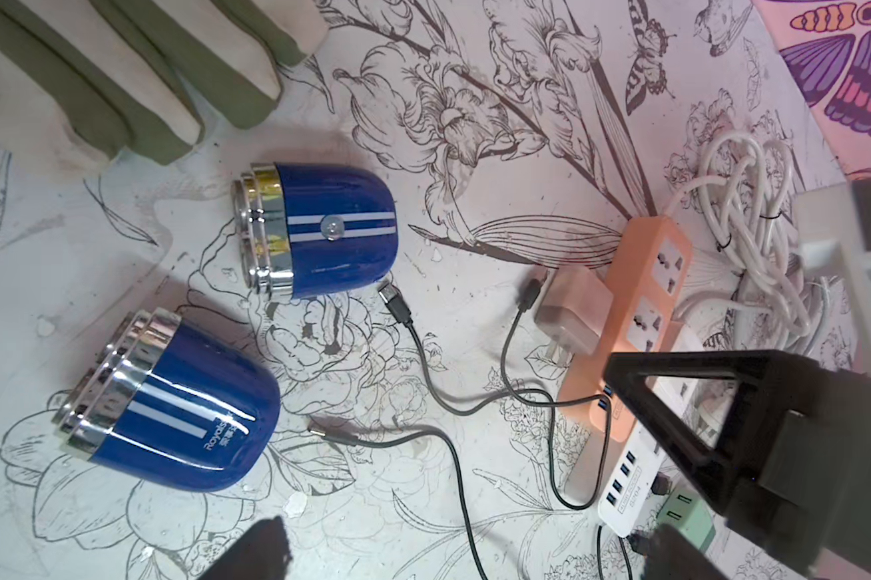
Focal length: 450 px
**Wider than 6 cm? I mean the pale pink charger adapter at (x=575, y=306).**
nope

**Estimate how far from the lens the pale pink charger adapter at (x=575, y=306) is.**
Around 29.5 cm.

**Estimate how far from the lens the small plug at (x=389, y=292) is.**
Roughly 24.9 cm.

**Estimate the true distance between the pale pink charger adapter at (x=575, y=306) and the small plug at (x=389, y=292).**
Roughly 12.3 cm in a straight line.

